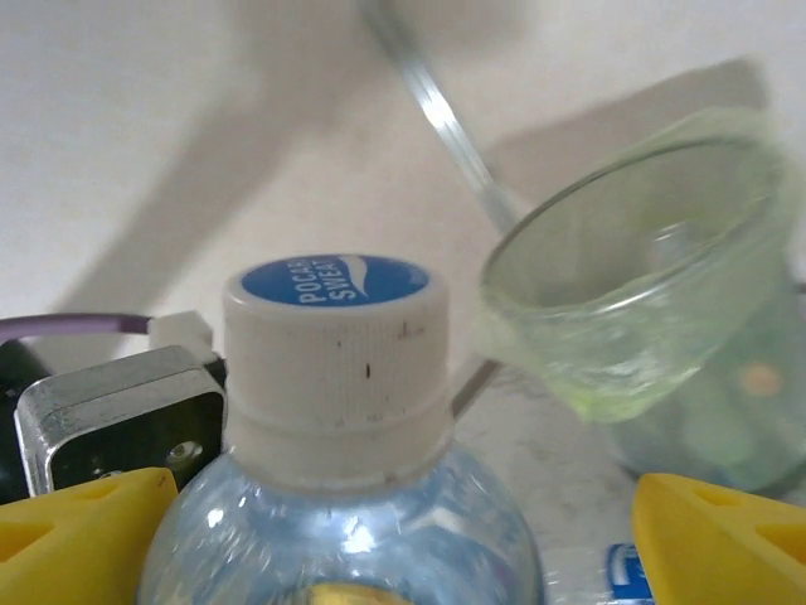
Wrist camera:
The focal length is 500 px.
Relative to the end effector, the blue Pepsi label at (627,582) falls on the right.
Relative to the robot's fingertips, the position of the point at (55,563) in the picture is lower.
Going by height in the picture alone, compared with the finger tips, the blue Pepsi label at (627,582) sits lower.
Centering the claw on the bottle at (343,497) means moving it 0.8 cm left and 2.1 cm up.
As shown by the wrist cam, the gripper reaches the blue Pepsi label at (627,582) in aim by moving down.
